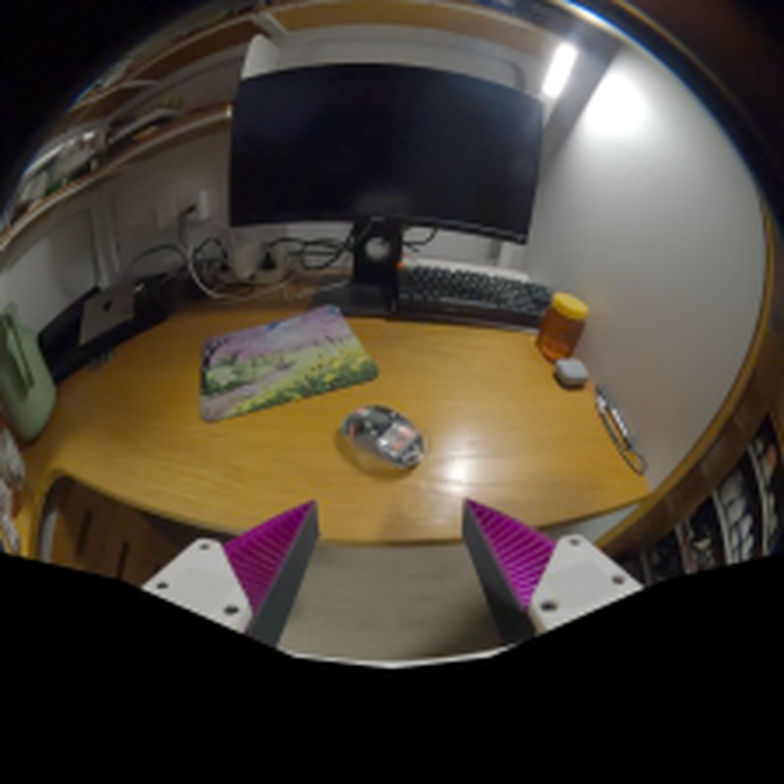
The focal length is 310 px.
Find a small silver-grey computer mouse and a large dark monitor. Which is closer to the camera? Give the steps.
Small silver-grey computer mouse: pixel (383, 432), depth ~ 32.9 cm
Large dark monitor: pixel (383, 148), depth ~ 38.7 cm
Comparison: 32.9 < 38.7
Closer to the camera: small silver-grey computer mouse
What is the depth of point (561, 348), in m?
0.512
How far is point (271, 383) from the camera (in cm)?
41.3
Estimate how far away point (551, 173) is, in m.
0.517
